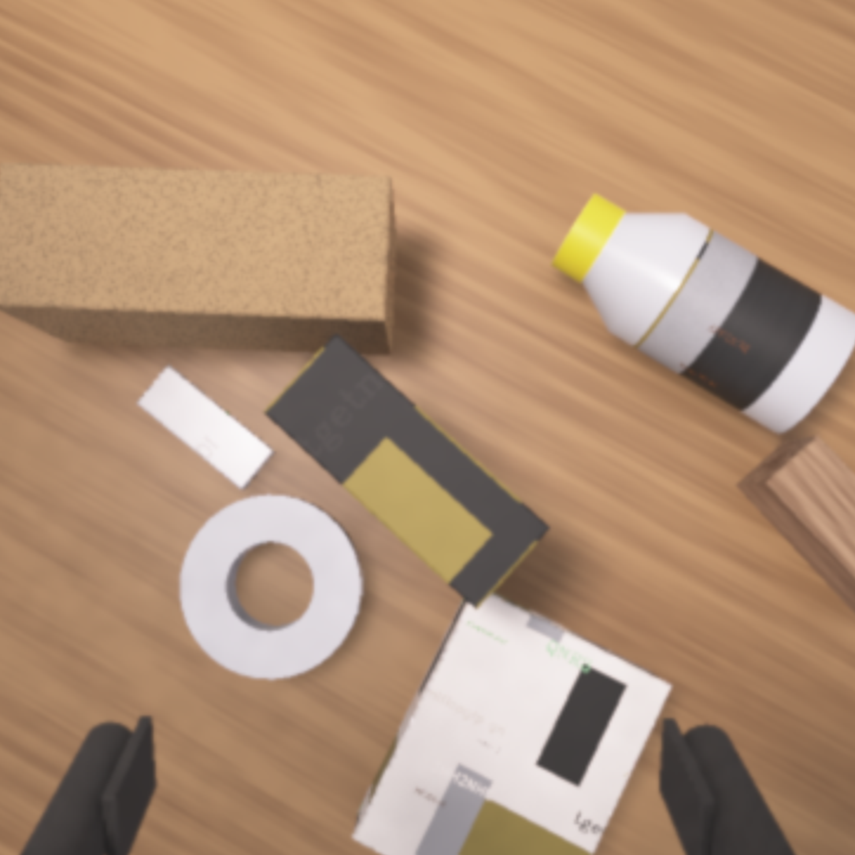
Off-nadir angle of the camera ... 5 deg
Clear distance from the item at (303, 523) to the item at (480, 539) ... 1.4 cm
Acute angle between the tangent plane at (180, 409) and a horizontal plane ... 0 deg
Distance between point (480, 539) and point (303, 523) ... 10.8 cm
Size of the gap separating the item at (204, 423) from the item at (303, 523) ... 0.5 cm
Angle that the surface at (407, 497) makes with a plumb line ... 90 deg
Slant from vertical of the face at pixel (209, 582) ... 90 deg
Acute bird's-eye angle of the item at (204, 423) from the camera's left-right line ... 39 deg
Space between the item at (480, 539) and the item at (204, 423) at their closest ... 1.2 cm
